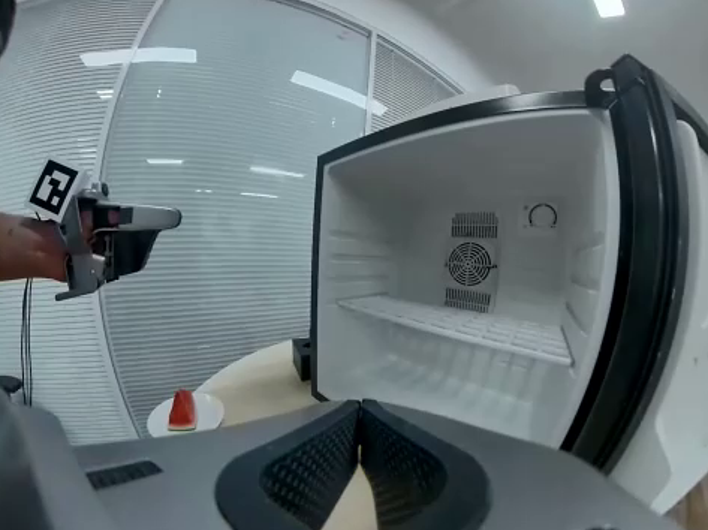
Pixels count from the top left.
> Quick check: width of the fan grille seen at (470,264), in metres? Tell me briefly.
Something like 0.081 m.
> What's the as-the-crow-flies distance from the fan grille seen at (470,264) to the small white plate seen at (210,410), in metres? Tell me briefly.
Straight line: 0.577 m.
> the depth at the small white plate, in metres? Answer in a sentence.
I'd say 0.366 m.
